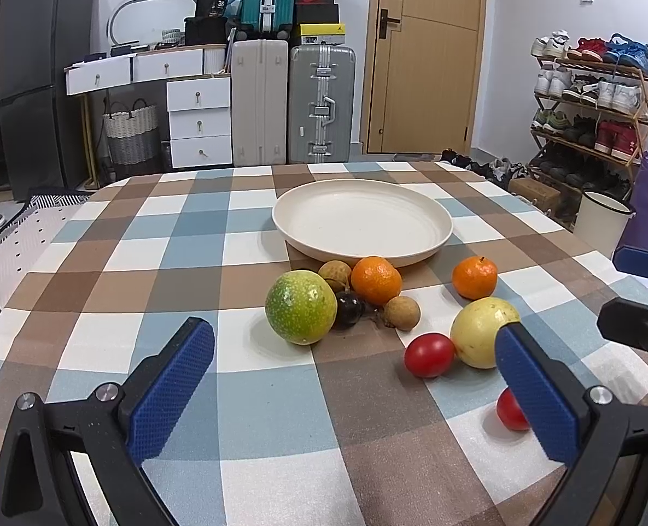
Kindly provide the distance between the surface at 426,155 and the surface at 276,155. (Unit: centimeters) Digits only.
138
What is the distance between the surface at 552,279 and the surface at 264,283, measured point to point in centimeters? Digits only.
34
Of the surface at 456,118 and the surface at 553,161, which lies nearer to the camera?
surface at 553,161
